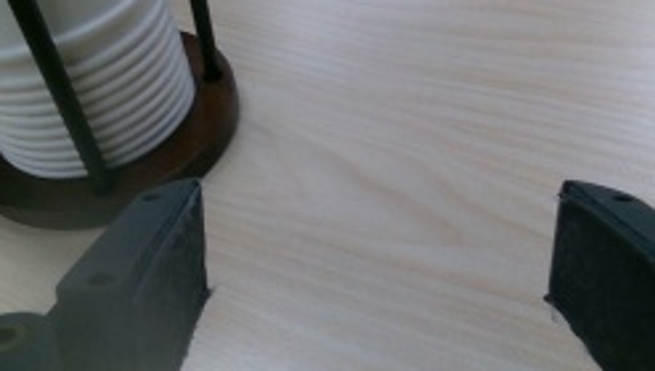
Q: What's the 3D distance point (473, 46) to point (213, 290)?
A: The real-world distance between point (473, 46) and point (213, 290) is approximately 15.5 centimeters.
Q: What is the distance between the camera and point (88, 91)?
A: Point (88, 91) sits 17.8 centimeters from the camera.
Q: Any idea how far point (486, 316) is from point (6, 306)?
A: A straight line from point (486, 316) to point (6, 306) would be 14.9 centimeters long.
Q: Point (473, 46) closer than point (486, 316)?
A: no
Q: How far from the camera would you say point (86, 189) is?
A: The depth of point (86, 189) is 19.6 centimeters.
